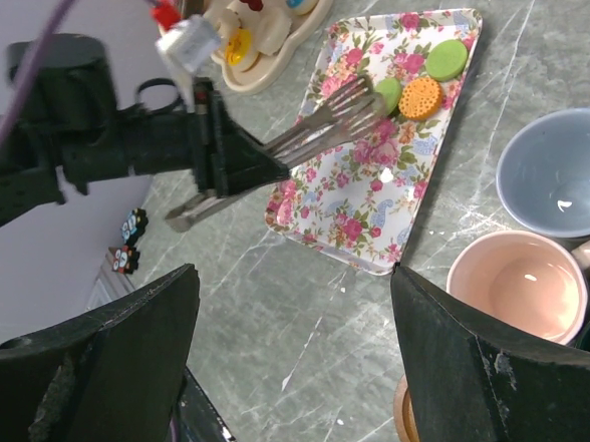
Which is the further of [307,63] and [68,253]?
[68,253]

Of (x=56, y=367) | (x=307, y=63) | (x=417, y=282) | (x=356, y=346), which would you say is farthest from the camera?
(x=307, y=63)

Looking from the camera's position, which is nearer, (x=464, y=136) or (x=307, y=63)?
(x=464, y=136)

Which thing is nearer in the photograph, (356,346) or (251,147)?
(251,147)

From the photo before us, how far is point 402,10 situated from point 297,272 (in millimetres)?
349

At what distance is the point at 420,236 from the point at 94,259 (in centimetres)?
72.2

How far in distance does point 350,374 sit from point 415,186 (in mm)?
215

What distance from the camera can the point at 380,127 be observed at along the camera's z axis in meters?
0.460

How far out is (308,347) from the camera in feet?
1.545

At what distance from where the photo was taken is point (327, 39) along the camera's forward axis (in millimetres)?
535

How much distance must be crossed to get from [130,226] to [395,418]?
0.623 metres

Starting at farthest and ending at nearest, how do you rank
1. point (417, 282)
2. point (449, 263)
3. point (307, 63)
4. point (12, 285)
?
1. point (12, 285)
2. point (307, 63)
3. point (449, 263)
4. point (417, 282)

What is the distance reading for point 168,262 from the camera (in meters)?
0.711

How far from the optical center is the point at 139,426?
98 millimetres

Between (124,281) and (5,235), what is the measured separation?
0.222 m

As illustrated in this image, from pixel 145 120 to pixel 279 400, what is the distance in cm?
35.6

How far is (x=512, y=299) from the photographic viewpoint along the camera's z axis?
0.329 m

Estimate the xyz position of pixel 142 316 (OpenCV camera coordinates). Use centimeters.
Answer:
(-3.8, 2.4, 10.1)

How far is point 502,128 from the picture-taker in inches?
14.64

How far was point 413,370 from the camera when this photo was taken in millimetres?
114

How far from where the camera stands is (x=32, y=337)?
8.2 centimetres

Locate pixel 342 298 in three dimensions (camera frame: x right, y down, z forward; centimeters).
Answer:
(5.5, 8.9, 45.3)

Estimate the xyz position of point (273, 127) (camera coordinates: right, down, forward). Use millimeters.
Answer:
(-32, -139, 593)
